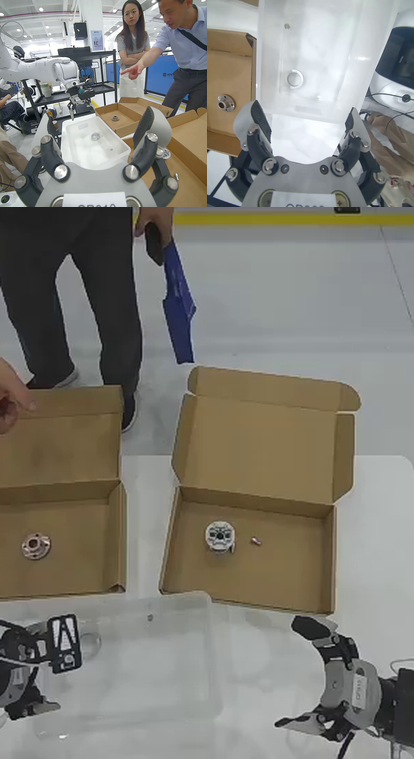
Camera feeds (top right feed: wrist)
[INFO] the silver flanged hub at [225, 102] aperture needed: 5.5 centimetres
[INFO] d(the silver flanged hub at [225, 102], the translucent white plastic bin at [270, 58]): 19.1 centimetres
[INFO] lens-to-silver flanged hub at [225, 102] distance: 27.4 centimetres
